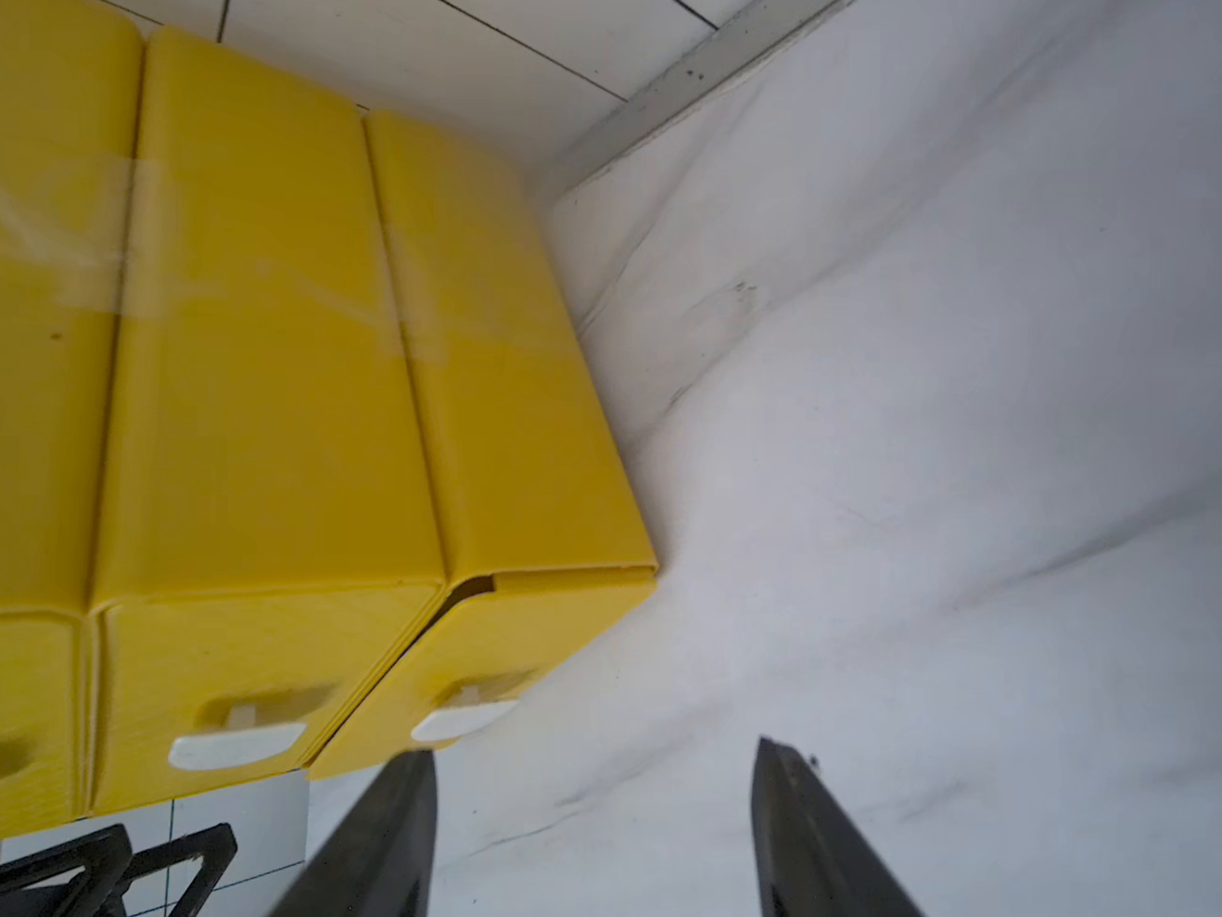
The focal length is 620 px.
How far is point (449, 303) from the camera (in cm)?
21.0
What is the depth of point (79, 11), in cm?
19.7
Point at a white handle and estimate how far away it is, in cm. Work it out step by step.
Location: (245, 743)
Edges: (168, 759), (276, 724)
Span in pixels = √((276 - 168)² + (759 - 724)²) = 114 px
Actual span ≈ 3.4 cm
Distance from the camera = focal length · actual span / span in pixels = 620 · 3.4 / 114 = 18.5 cm
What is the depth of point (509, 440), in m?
0.191
